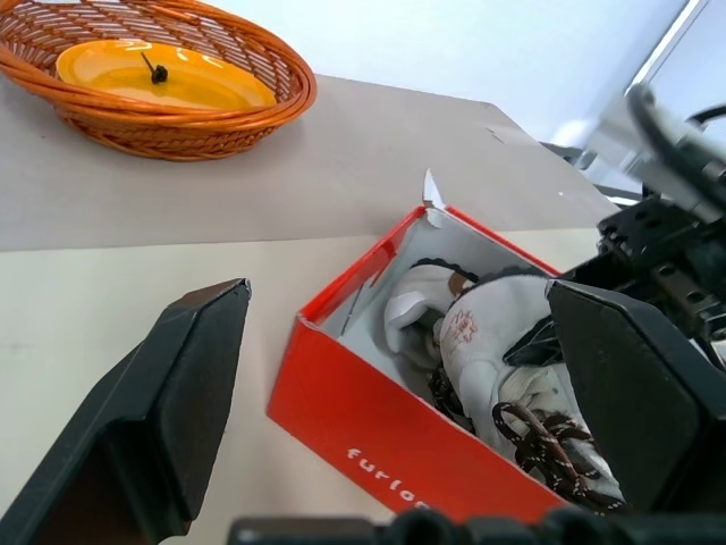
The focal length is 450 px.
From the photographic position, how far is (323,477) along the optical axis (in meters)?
0.227

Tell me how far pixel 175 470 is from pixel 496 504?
6.32 inches

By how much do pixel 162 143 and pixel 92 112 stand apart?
0.063 m

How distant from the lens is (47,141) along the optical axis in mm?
346

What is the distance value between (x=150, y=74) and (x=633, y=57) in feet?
3.499

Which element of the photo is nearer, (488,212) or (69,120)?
(69,120)

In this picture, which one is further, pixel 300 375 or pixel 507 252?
pixel 507 252

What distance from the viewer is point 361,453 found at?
0.711ft

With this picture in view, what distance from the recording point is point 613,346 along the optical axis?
0.258ft

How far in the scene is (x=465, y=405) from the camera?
0.223 meters

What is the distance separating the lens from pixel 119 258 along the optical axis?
0.943ft

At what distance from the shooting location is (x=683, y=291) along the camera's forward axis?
6.69 inches

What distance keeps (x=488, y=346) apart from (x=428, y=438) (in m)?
0.059

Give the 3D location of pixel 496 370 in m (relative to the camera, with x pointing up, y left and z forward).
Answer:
(-0.047, -0.064, 0.215)

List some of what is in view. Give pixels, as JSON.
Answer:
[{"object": "box wall", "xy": [386, 421]}]

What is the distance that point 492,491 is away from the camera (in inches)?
7.16

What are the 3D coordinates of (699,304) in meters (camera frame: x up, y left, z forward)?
(-0.012, -0.126, 0.166)

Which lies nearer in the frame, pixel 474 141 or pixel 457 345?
pixel 457 345
